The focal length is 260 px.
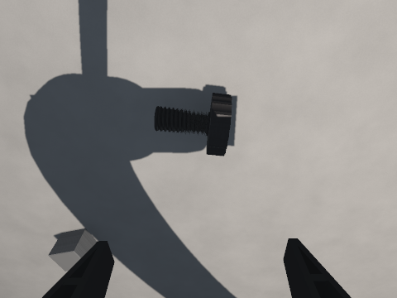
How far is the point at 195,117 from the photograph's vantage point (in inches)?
7.80

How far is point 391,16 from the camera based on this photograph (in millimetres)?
177

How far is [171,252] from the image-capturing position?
1.095ft

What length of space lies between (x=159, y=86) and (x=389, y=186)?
25.2cm

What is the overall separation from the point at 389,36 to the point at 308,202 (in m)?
0.169

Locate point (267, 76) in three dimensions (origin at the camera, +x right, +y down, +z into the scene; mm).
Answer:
(55, -57, 204)

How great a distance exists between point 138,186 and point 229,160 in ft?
0.333

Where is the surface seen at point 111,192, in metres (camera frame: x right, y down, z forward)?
(-0.095, 0.048, 0.281)

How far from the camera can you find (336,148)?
23.6 centimetres

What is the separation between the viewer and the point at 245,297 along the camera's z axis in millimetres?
390

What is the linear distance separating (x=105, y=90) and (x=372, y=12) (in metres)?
0.206

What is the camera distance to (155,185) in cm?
27.2

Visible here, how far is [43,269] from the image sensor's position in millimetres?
370

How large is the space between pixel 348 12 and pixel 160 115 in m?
0.150

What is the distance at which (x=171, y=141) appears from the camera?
0.242 metres

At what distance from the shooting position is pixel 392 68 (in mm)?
195

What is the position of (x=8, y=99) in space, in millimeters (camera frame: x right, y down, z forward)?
(-160, -41, 228)
